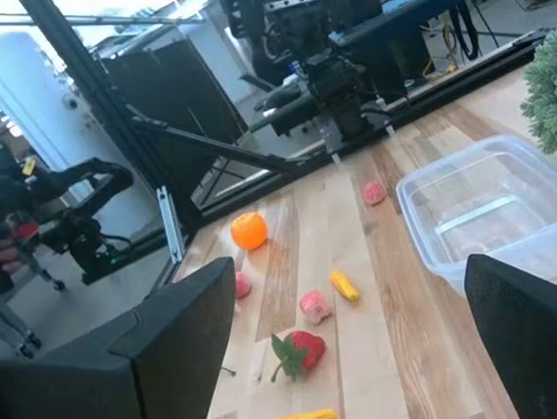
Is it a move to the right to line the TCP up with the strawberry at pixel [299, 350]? no
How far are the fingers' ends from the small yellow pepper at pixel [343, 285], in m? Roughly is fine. 0.29
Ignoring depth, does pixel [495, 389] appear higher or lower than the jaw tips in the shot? lower
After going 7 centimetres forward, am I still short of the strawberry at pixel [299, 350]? yes
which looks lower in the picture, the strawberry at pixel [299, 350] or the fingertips the strawberry at pixel [299, 350]
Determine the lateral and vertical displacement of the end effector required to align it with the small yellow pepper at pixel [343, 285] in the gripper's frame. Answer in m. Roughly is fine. 0.02 right, then 0.16 down
